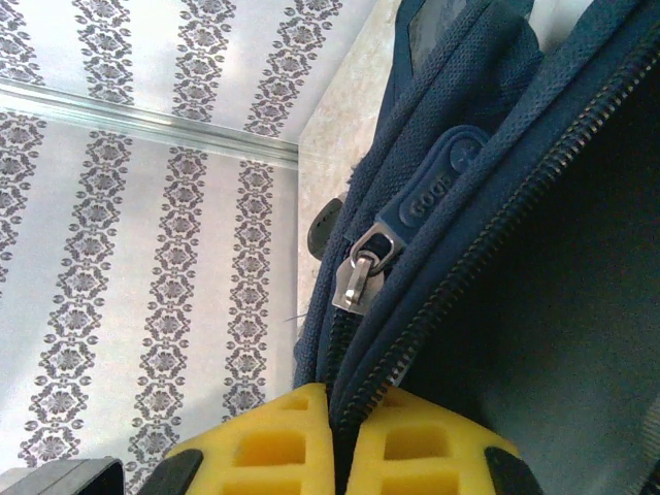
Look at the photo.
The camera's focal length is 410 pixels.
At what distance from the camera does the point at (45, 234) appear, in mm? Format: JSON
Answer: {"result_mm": 636}
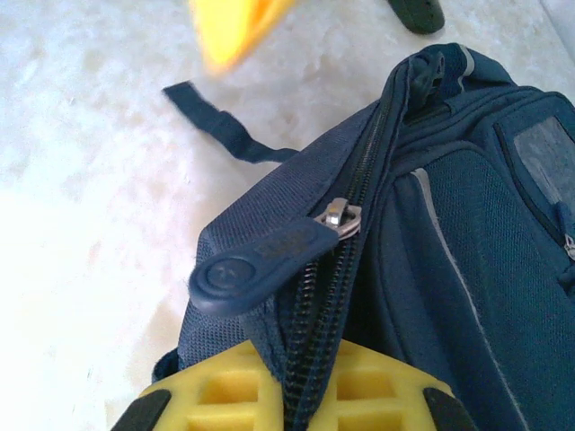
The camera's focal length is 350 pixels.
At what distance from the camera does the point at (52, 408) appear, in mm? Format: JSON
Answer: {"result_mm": 186}
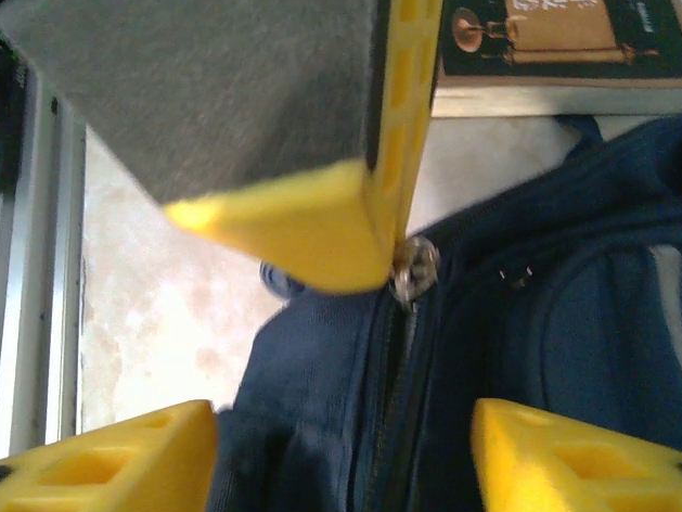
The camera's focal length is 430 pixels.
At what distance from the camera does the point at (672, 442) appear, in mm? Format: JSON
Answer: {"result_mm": 112}
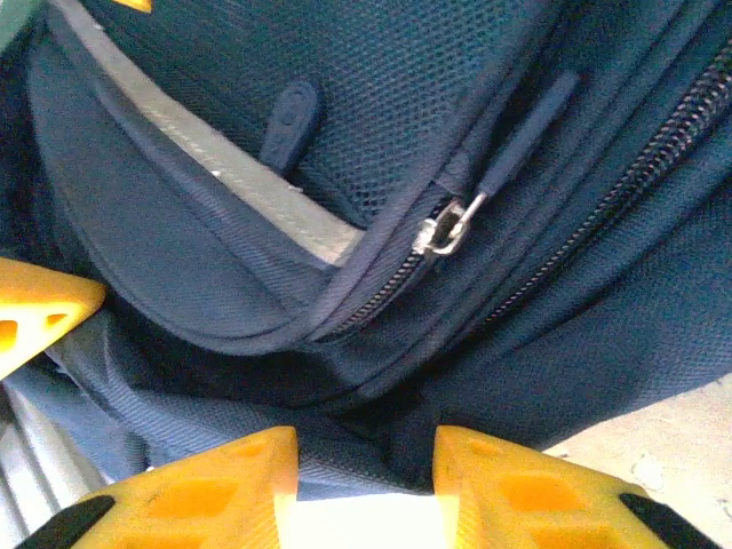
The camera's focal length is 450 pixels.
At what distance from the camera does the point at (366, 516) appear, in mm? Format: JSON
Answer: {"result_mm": 145}
